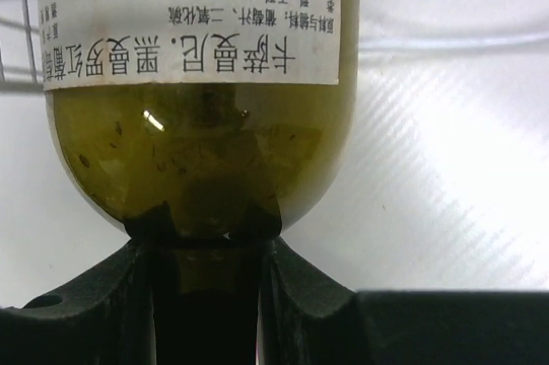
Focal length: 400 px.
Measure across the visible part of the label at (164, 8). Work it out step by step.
True size ≈ 6.7 cm
Edges: (40, 11), (340, 6)
Size in pixels = sqrt((340 - 40)^2 + (11 - 6)^2) = 300 px
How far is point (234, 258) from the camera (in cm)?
10.1
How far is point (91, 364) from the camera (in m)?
0.062
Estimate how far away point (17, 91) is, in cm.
17.9
